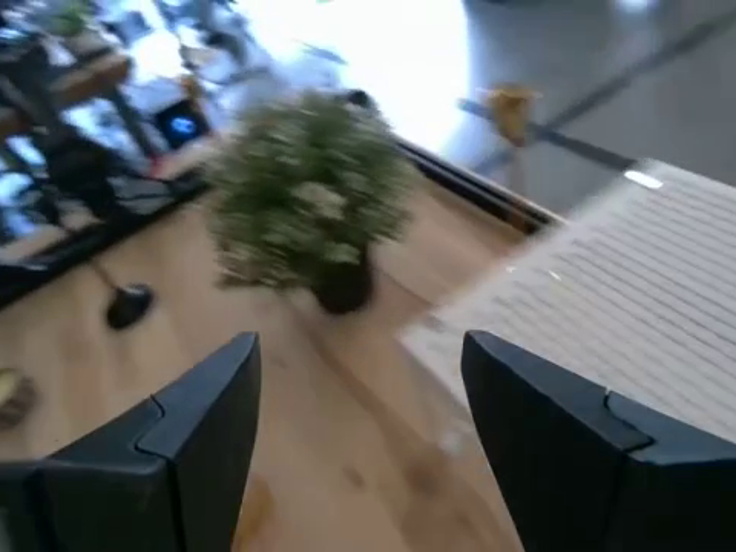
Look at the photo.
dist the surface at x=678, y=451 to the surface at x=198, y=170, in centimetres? 79.5 centimetres
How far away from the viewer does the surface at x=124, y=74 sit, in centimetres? It's about 152.3 centimetres away.
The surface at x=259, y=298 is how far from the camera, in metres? Roughly 0.553 metres.
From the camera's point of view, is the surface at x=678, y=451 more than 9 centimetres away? No.
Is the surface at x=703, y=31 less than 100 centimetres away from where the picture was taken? No.
